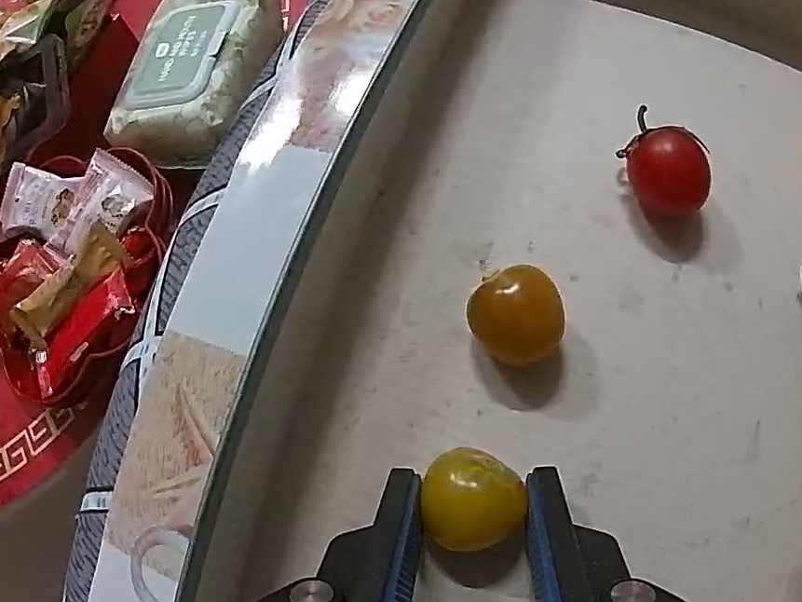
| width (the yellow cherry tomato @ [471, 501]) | 0.02 meters. |
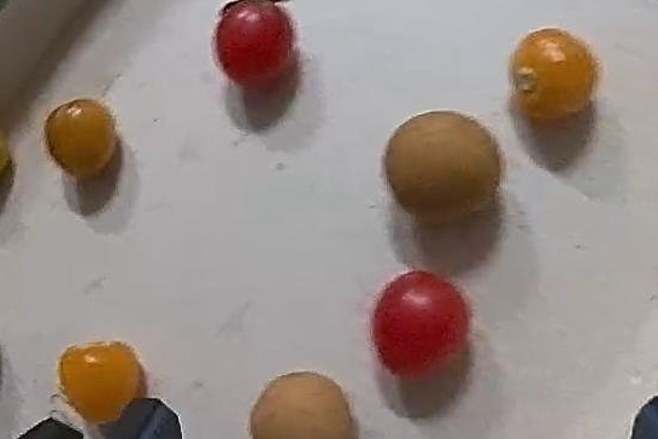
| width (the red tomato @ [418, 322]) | 0.02 meters. |
